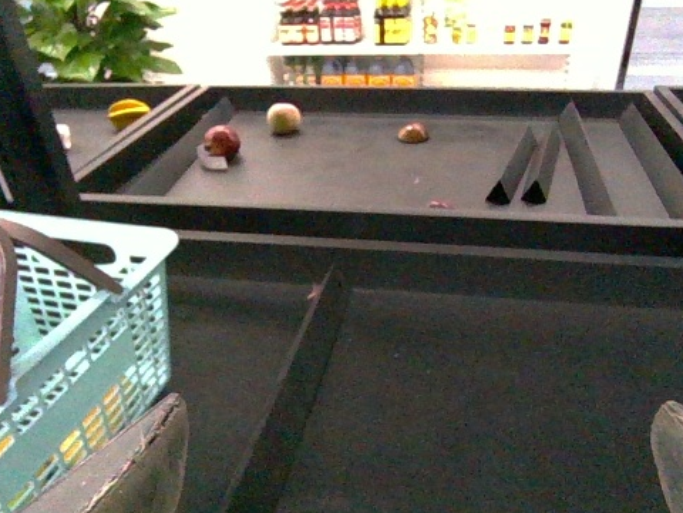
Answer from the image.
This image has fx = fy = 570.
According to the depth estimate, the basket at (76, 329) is 45.0 centimeters from the camera.
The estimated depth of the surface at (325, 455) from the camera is 58.0 centimeters.
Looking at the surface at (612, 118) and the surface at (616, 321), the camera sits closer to the surface at (616, 321).
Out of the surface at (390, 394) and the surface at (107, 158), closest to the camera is the surface at (390, 394).
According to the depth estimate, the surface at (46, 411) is 44.3 centimeters from the camera.
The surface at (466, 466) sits 55.7 centimeters from the camera.
